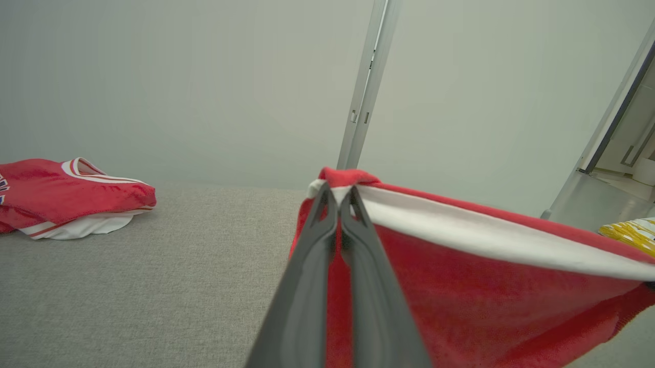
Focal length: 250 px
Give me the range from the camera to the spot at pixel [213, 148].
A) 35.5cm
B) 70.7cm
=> B)
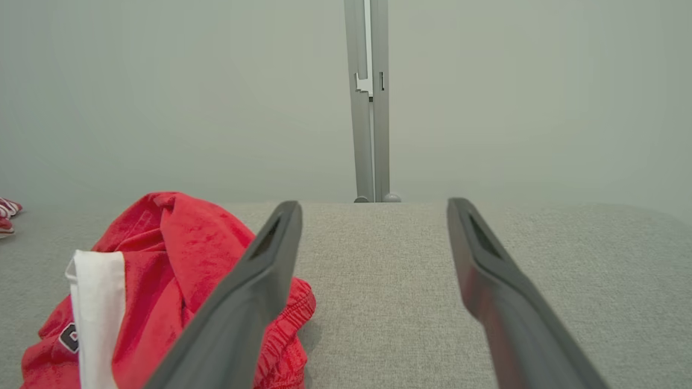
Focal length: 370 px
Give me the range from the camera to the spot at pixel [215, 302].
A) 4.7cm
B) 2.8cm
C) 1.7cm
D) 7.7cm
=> D)
